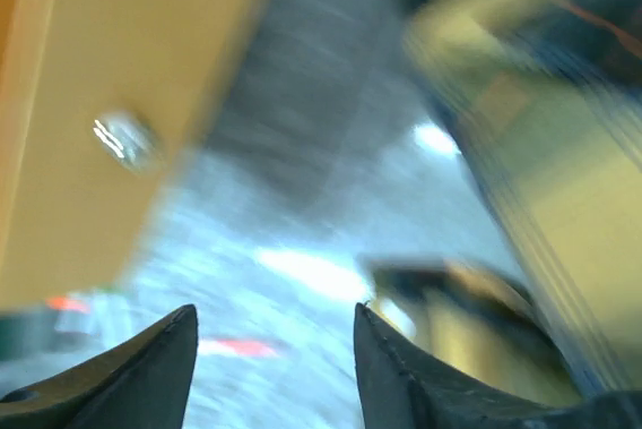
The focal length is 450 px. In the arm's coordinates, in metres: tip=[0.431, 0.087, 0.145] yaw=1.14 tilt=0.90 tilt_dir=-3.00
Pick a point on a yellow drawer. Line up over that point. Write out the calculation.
Yellow drawer: pixel (35, 212)
Spot straight below the gripper: (410, 264)
Gap right in the image: about -0.103 m
Gap up in the image: about 0.033 m
Image right, in the arm's axes = (cos(yaw), sin(yaw)) = (cos(1.14), sin(1.14)) = (0.418, 0.909)
Image up, in the arm's axes = (-sin(yaw), cos(yaw)) = (-0.909, 0.418)
Move = gap right * image right + gap up * image up = -0.103 * (0.418, 0.909) + 0.033 * (-0.909, 0.418) = (-0.073, -0.080) m
Goal = tip + move = (0.431, 0.087) + (-0.073, -0.080) = (0.358, 0.007) m
Length of the move = sqrt((-0.073)^2 + (-0.080)^2) = 0.108 m
Lined up to begin with (within 0.02 m)? 0.108 >= 0.02, so no
